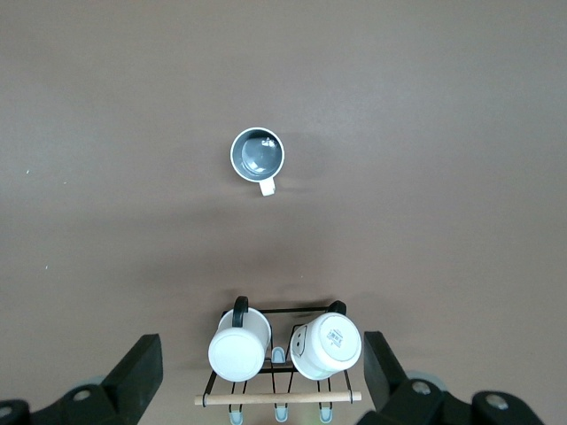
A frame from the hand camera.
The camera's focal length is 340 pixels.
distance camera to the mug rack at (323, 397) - 0.524m.
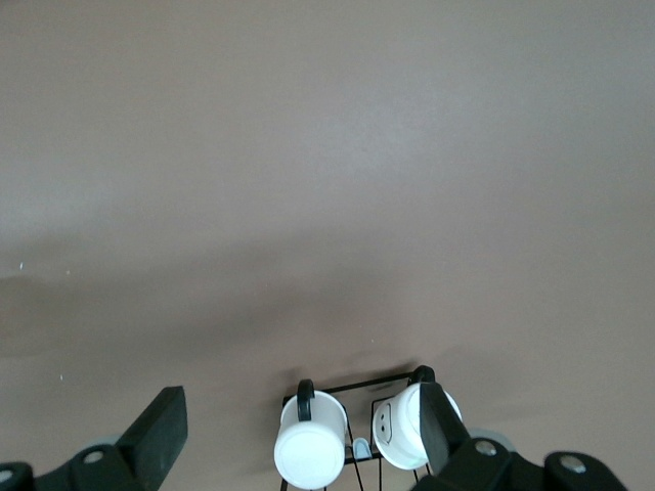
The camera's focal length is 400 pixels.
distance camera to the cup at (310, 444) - 0.478m.
